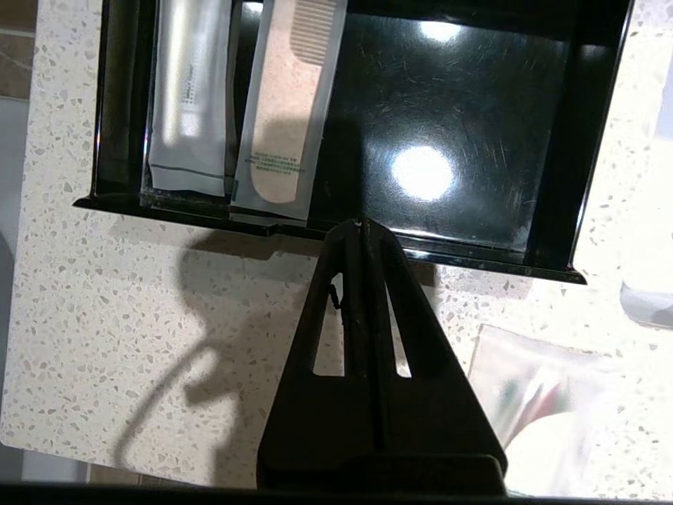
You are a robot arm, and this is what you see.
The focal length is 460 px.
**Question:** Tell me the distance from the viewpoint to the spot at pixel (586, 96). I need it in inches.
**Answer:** 7.6 inches.

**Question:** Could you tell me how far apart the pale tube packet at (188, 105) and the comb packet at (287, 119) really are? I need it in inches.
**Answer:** 1.8 inches.

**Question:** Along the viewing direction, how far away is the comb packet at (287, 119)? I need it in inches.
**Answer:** 8.5 inches.

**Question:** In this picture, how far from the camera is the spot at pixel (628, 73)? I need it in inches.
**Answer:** 8.8 inches.

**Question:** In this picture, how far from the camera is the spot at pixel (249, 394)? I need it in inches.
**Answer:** 9.6 inches.

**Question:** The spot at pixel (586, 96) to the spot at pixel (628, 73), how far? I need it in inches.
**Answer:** 2.0 inches.

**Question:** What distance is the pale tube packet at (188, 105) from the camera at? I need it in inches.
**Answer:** 8.4 inches.

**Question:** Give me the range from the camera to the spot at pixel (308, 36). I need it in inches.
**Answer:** 8.3 inches.

